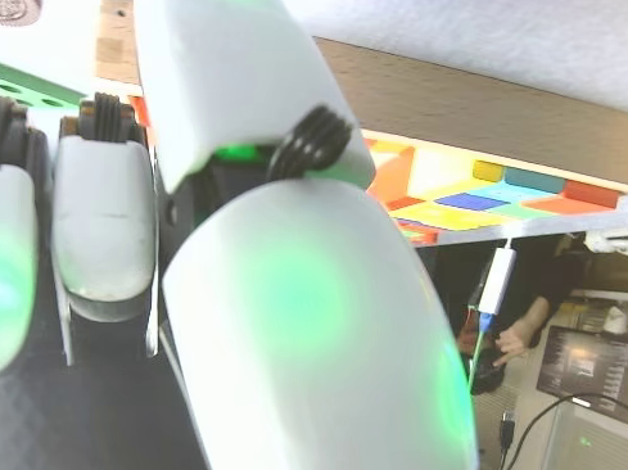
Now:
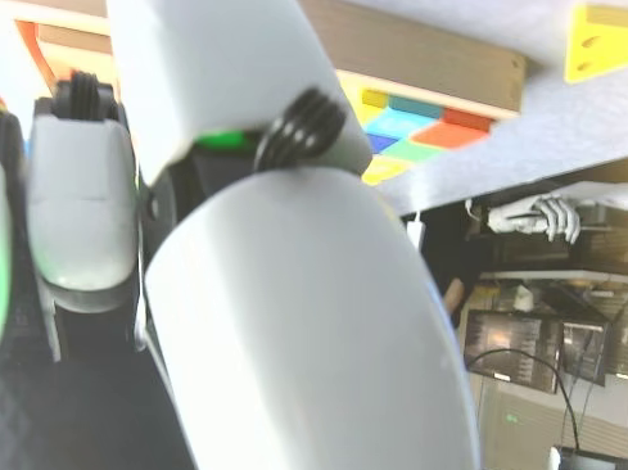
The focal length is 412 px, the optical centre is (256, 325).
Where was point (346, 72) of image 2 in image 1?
[458, 147]
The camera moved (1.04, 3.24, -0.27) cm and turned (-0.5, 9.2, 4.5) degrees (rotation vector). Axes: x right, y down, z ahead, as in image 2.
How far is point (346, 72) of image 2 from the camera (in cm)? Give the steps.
Match in image 1: (458, 147)
Lens distortion: too large to triangulate
Estimated depth ~ 17.7 cm
